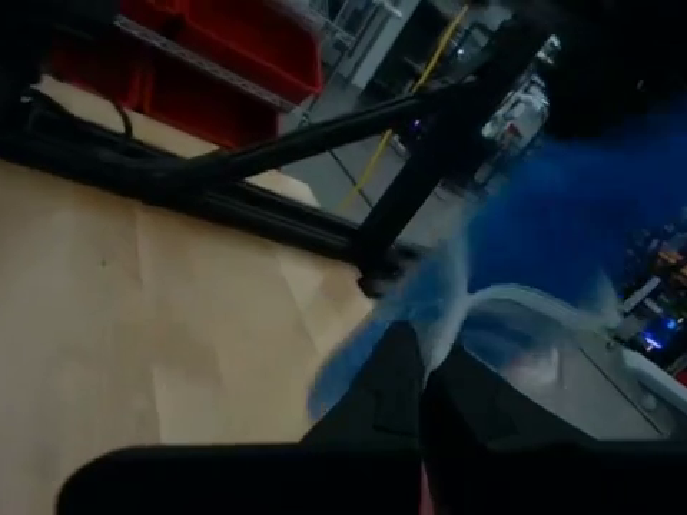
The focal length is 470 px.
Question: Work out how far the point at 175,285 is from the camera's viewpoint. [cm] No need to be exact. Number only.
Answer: 34

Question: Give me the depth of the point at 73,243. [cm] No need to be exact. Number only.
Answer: 32

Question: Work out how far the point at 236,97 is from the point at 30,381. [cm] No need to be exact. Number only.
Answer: 182

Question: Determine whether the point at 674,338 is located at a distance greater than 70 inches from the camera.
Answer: Yes

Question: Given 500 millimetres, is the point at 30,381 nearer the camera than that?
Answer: Yes

